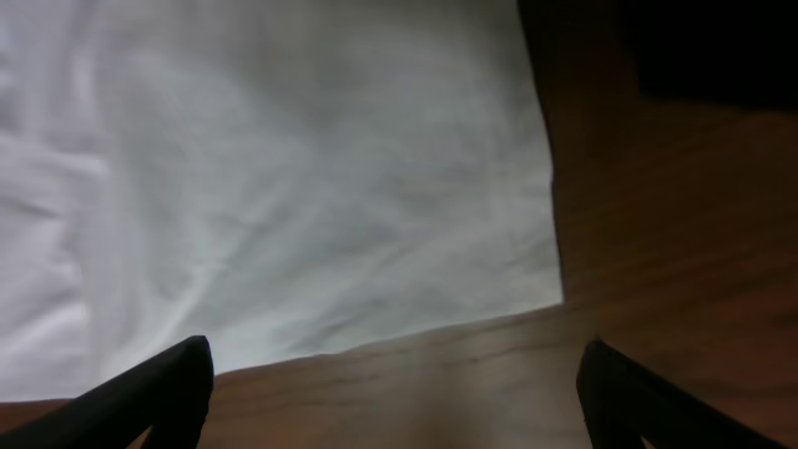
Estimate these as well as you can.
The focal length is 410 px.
<question>fingertips to the hem at x=413, y=331, forward component along the approach axis only in millimeters? Number only.</question>
<answer>68</answer>
<question>teleop check: sideways distance from claw to the hem at x=413, y=331 in millimeters?</question>
<answer>right: 7</answer>
